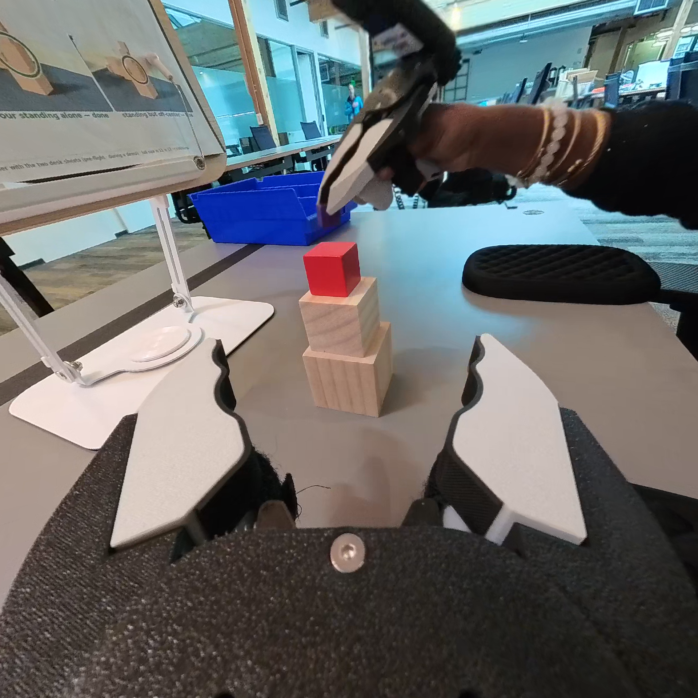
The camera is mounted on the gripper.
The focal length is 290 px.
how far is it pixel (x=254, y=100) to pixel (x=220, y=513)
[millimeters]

Estimated: 5115 mm.

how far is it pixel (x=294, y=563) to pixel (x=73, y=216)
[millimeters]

Estimated: 284 mm.

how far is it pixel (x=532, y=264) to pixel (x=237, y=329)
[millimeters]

Estimated: 345 mm.

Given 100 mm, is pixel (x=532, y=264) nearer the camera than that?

no

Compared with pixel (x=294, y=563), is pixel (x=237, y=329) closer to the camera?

no

